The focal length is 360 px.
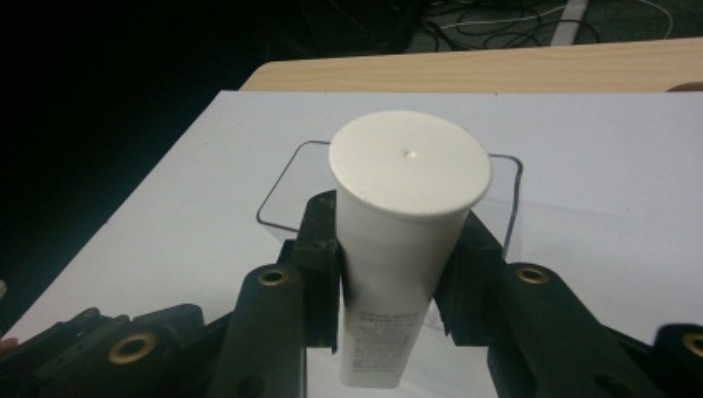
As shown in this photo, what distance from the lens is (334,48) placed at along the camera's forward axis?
163.5 cm

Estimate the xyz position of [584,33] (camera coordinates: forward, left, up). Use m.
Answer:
(1.308, -0.855, 0.602)

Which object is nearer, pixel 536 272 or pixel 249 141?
pixel 536 272

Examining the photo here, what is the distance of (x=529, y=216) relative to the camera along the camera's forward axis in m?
0.254

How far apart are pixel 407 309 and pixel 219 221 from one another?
32.6 centimetres

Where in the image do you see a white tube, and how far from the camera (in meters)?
[398, 249], 0.069 meters

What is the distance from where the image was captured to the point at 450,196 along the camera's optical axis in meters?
0.062

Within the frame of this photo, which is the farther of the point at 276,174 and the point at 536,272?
the point at 276,174

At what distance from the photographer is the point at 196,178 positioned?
0.441 metres

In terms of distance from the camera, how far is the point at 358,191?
0.205 ft

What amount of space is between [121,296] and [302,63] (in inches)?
15.39

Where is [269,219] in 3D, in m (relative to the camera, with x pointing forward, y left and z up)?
(0.205, 0.046, -0.012)

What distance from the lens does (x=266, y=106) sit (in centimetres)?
48.1

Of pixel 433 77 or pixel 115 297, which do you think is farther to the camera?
pixel 433 77

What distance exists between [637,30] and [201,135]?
1.479 m

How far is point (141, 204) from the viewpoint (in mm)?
448

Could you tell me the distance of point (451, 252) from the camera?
7.8 cm

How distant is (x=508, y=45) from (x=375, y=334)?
157.8 cm

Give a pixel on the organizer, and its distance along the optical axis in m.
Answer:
(286, 178), 0.214 m
